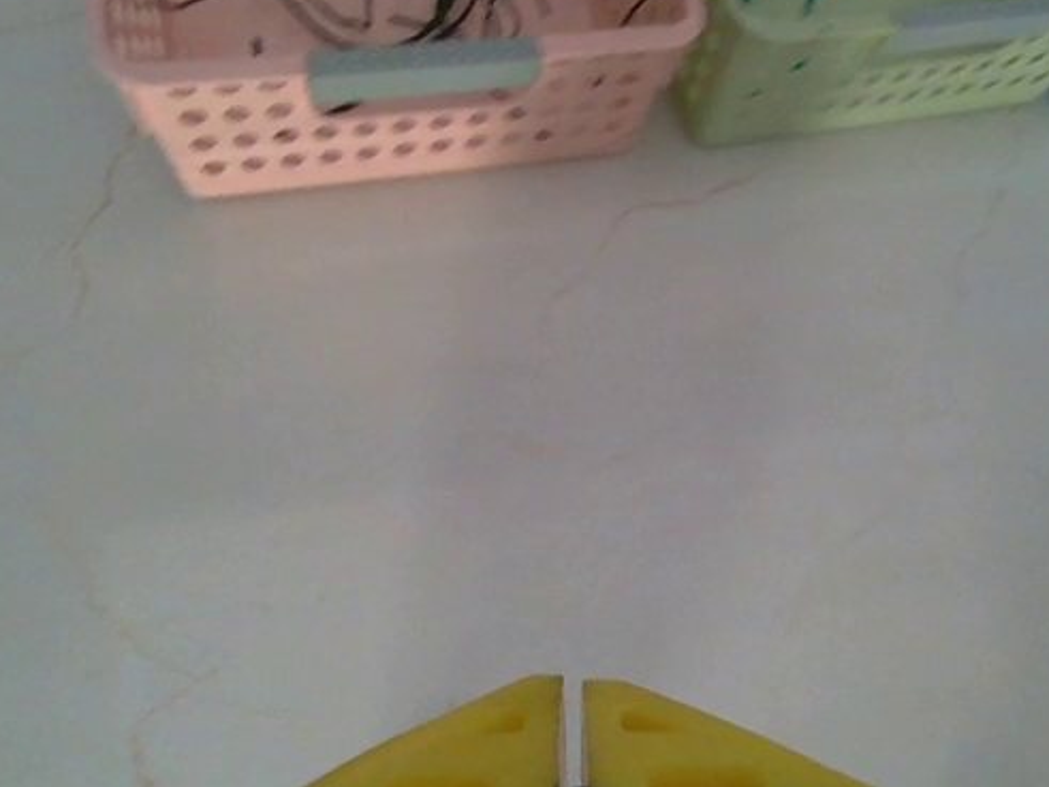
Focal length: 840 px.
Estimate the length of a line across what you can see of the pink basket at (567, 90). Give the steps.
Real size ≈ 19.6 cm
Edges: (97, 48), (686, 48)
Apparent size = 686 − 97 = 589 px
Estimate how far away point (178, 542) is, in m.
0.294
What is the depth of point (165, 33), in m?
0.349
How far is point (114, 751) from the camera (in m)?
0.269
